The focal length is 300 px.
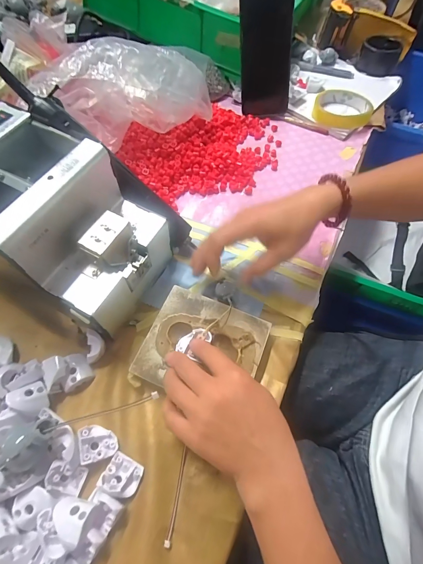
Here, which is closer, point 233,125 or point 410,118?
point 233,125

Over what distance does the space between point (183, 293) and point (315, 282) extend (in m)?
0.16

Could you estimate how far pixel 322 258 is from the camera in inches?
15.13

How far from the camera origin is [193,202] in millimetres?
427

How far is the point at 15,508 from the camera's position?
247mm

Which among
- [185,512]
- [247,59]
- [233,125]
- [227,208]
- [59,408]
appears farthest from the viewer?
[247,59]

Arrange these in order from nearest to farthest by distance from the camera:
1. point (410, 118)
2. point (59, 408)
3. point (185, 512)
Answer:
point (185, 512) → point (59, 408) → point (410, 118)

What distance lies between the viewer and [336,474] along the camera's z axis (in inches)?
12.98

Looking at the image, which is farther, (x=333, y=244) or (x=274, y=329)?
(x=333, y=244)

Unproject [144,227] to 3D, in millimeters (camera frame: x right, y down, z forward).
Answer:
(-71, -58, 318)

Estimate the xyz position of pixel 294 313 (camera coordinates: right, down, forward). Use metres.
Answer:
(0.096, 0.036, 0.346)

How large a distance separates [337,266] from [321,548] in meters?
0.53

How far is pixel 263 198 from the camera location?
0.43 m

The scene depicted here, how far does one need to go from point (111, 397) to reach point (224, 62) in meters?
0.58

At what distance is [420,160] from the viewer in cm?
30.7

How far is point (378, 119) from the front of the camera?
51.4 centimetres

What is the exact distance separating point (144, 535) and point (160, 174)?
1.344ft

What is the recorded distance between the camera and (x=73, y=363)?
30.2 centimetres

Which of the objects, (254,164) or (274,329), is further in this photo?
(254,164)

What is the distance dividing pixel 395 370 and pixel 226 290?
229mm

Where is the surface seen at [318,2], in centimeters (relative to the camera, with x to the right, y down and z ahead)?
(26.7, -69.7, 74.4)

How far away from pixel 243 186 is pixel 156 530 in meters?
0.41

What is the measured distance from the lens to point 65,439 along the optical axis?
25.9 centimetres
